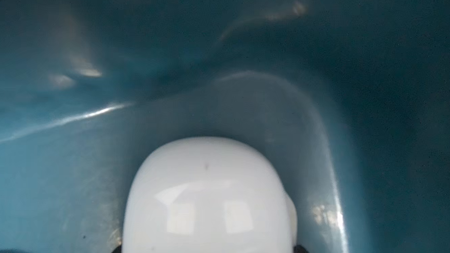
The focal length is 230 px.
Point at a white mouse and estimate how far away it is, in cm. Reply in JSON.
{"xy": [209, 235], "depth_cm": 7.0}
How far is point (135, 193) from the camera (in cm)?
7.5
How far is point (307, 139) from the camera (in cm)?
9.8
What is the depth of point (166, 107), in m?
0.094
